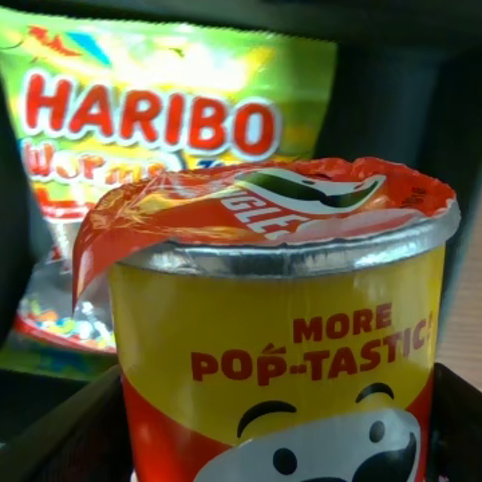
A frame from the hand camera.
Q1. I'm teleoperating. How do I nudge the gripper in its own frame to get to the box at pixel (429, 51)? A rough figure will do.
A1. That's 3 inches right, 3 inches up and 5 inches forward.

